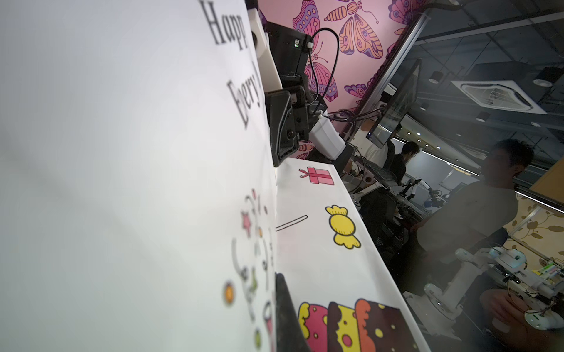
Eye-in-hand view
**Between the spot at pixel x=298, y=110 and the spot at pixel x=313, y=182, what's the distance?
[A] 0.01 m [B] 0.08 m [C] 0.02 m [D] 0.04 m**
[B]

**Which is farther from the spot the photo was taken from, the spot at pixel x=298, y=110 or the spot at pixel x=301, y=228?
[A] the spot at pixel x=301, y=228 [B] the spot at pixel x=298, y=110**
[B]

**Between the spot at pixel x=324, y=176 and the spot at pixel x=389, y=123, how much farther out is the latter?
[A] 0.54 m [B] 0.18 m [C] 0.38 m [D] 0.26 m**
[C]

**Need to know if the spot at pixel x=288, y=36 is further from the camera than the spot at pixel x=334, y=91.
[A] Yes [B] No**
[B]

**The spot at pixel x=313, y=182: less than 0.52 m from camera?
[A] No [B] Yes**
[B]

